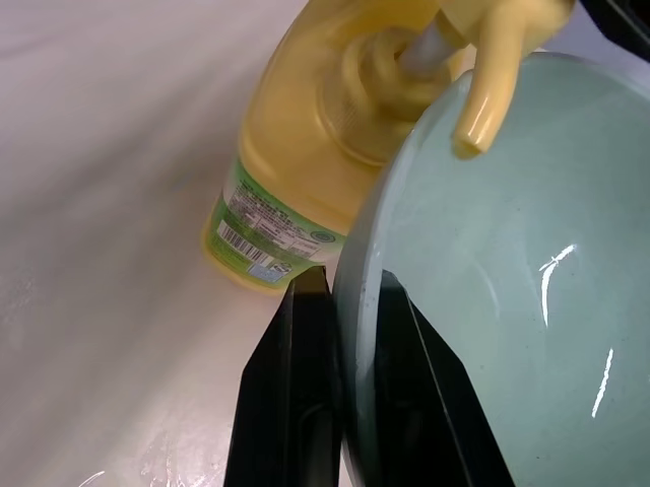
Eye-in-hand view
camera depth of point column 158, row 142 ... 0.246 m
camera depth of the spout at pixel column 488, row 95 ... 0.065 m
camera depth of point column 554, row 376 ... 0.148 m
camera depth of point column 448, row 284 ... 0.131 m
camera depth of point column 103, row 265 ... 0.211 m
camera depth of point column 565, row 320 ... 0.151 m
